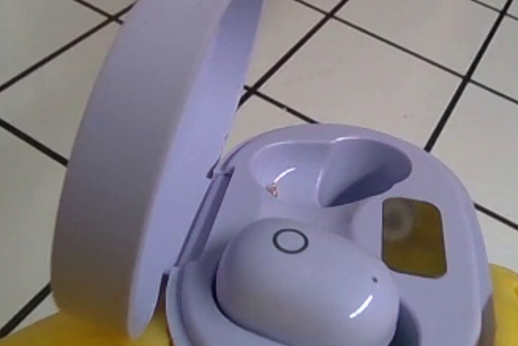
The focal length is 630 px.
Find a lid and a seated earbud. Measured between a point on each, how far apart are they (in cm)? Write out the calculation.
Lid: at (146, 109), depth ≈ 5.6 cm
Seated earbud: at (311, 307), depth ≈ 6.6 cm
Gap in the image plane ≈ 2.6 cm
Depth gap = 6.6 - 5.6 = 1.0 cm
Straight-line distance = √(gap in the image plane² + depth gap²) = √(2.6² + 1.0²) = 2.8 cm
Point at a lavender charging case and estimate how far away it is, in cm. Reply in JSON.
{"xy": [153, 173], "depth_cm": 5.5}
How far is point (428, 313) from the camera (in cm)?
7.1
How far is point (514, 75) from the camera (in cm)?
41.4
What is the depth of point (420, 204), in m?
0.09
